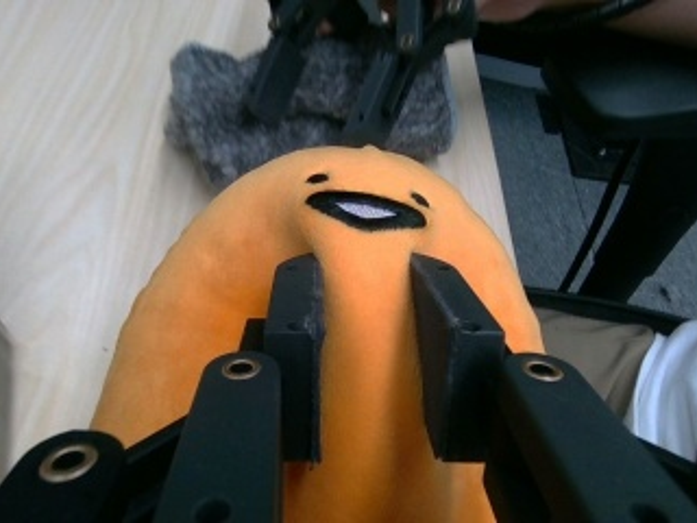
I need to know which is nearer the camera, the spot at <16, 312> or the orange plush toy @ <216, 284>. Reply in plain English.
When the spot at <16, 312> and the orange plush toy @ <216, 284> are compared by distance to the camera, the closer is the orange plush toy @ <216, 284>.

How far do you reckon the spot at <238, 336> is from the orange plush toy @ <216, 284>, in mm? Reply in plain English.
Measured in 3D, the distance from the spot at <238, 336> to the orange plush toy @ <216, 284> is 15 mm.

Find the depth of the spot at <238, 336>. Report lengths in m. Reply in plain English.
From the viewpoint of this photo, the spot at <238, 336> is 0.109 m away.

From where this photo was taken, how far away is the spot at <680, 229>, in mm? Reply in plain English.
Measured from the camera, the spot at <680, 229> is 459 mm away.

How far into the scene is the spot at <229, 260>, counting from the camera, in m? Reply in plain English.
Looking through the camera, the spot at <229, 260> is about 0.115 m away.

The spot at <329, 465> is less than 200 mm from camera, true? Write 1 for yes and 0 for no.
1

